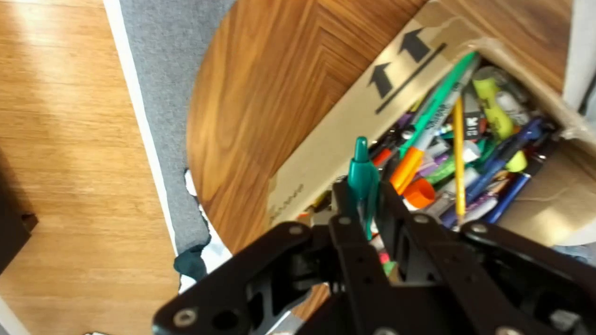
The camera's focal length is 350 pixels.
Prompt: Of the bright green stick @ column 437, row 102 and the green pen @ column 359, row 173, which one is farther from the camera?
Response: the bright green stick

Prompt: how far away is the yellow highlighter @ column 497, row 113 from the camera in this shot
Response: 0.288 m

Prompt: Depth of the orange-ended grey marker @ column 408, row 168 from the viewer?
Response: 0.318 m

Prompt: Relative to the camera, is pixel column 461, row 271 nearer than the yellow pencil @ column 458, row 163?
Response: yes

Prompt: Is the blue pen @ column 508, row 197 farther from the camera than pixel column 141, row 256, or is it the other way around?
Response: pixel column 141, row 256

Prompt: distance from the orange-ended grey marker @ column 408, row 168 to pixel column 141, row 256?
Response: 1.909 m

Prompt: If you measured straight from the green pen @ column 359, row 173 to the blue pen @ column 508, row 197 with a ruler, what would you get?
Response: 0.253 m

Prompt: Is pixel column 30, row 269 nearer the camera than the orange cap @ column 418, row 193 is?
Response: no

